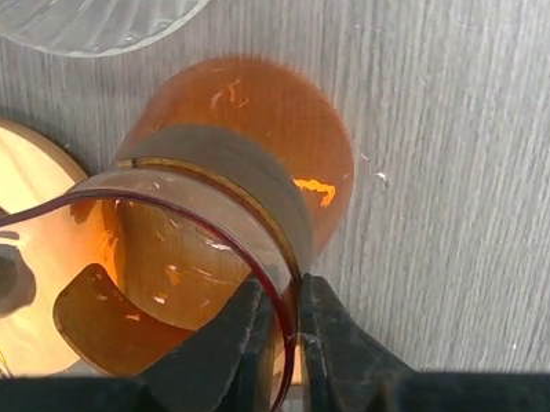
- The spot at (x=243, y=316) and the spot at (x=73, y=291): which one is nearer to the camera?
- The spot at (x=243, y=316).
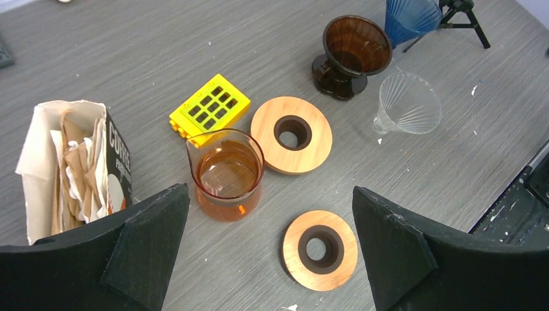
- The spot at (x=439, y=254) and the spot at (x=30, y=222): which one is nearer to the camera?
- The spot at (x=439, y=254).
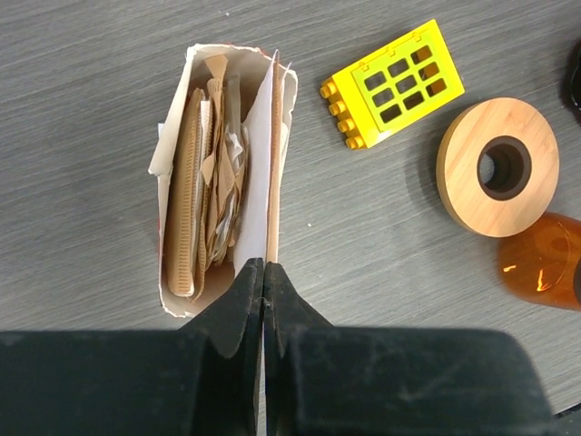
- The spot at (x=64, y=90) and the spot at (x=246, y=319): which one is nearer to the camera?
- The spot at (x=246, y=319).
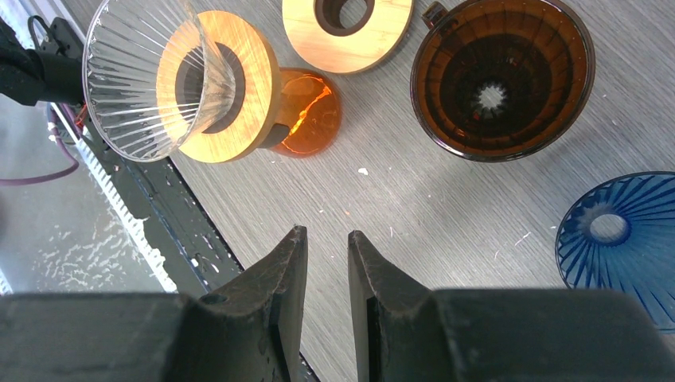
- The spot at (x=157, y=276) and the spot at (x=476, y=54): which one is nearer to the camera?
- The spot at (x=476, y=54).
